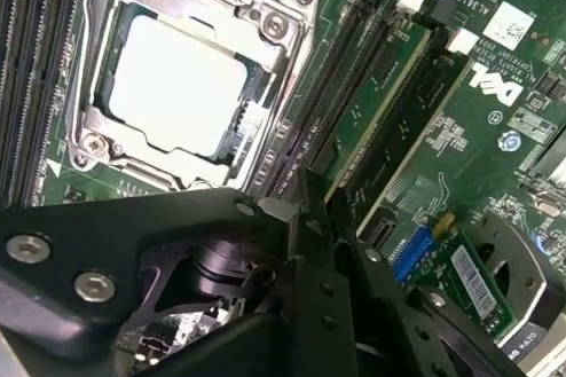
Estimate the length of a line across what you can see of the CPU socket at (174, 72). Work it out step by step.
Real size ≈ 7.7 cm
Edge pixels: (81, 53), (290, 96)
Size in the image = √((290 - 81)² + (96 - 53)²) = 213 px
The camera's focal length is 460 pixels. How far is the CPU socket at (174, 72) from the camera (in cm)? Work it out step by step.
Distance from the camera = focal length · real size / size in the image = 460 · 7.7 / 213 = 16.6 cm
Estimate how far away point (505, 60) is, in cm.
15.9
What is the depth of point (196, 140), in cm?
17.3
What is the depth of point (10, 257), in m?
0.068
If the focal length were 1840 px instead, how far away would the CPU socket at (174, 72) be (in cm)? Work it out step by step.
Distance from the camera = focal length · real size / size in the image = 1840 · 7.7 / 213 = 66.5 cm
